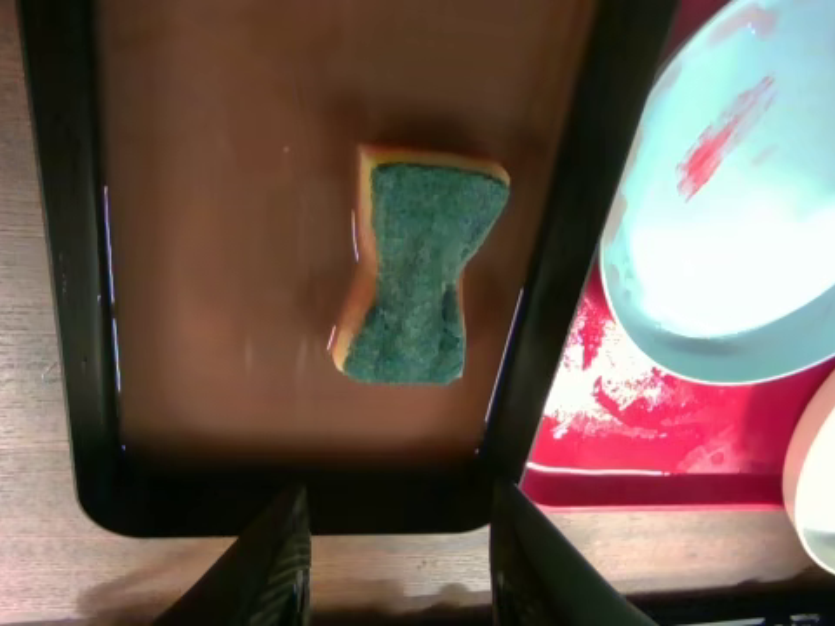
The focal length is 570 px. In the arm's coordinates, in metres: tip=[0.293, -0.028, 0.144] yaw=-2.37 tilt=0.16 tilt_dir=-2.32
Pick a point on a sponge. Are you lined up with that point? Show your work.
Sponge: pixel (421, 263)
Spot straight below the gripper: (347, 236)
Error right in the picture: about 0.026 m
Error up in the picture: about -0.003 m
Picture right, in the arm's axes = (cos(yaw), sin(yaw)) = (cos(-2.37), sin(-2.37)) = (-0.717, -0.697)
Picture up, in the arm's axes = (-sin(yaw), cos(yaw)) = (0.697, -0.717)
Move = error right * picture right + error up * picture up = 0.026 * (-0.717, -0.697) + (-0.003) * (0.697, -0.717) = (-0.021, -0.016) m
New position = tip + move = (0.293, -0.028) + (-0.021, -0.016) = (0.272, -0.044) m
Length of the move = sqrt((-0.021)^2 + (-0.016)^2) = 0.026 m
Lined up (within 0.02 m)? 0.026 >= 0.02, so no
